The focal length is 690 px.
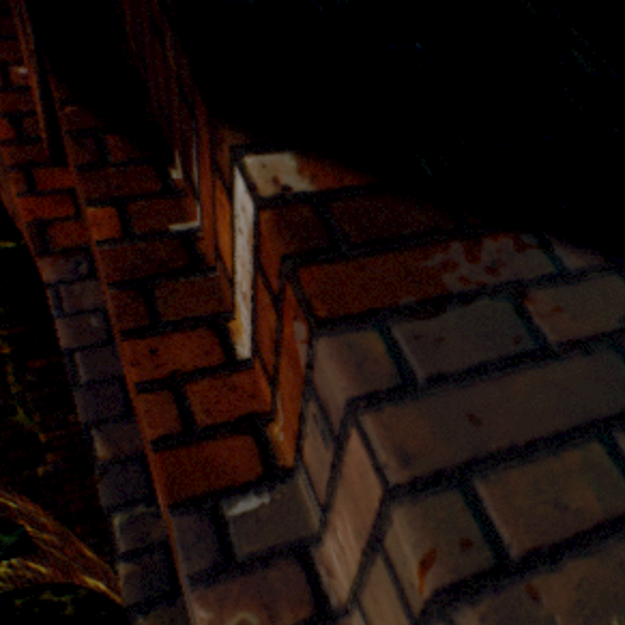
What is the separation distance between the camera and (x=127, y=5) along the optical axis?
1412 millimetres

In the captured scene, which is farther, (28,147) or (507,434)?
(28,147)

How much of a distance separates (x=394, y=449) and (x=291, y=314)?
21cm

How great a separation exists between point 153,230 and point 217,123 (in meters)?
0.32

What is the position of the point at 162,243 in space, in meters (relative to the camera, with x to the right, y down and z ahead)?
(-0.23, -0.10, 1.14)

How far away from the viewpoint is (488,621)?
49cm

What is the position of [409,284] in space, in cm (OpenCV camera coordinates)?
(11, -3, 72)

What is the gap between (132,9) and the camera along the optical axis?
4.50 feet

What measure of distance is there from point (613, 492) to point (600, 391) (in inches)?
4.5

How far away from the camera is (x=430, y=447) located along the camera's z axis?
1.94 feet

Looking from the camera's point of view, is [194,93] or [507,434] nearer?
[507,434]

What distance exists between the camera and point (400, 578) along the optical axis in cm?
58

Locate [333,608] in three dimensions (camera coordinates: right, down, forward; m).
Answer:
(0.03, 0.34, 0.77)

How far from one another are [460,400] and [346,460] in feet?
0.41

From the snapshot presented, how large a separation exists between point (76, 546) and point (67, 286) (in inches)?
206

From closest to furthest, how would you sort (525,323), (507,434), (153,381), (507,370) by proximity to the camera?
(507,434), (507,370), (525,323), (153,381)

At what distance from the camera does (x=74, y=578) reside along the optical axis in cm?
708

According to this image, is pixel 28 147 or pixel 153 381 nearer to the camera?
pixel 153 381

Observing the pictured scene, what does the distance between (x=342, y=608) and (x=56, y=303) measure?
3.36ft

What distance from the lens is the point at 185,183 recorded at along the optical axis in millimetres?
1220

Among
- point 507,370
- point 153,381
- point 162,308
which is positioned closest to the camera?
point 507,370

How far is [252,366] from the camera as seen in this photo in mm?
995

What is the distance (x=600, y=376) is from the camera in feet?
2.17
